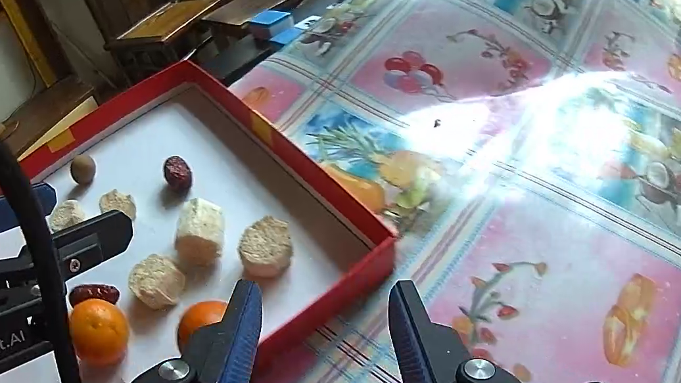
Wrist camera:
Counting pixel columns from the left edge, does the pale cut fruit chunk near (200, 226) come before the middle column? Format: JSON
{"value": "yes"}
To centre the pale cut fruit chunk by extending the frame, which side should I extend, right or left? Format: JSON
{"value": "left"}
